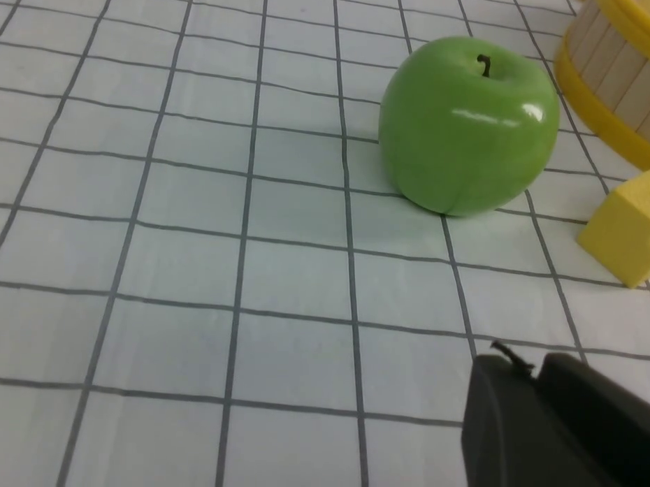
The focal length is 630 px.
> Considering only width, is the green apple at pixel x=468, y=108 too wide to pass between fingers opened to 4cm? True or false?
true
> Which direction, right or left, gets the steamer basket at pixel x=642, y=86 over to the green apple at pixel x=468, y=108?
left
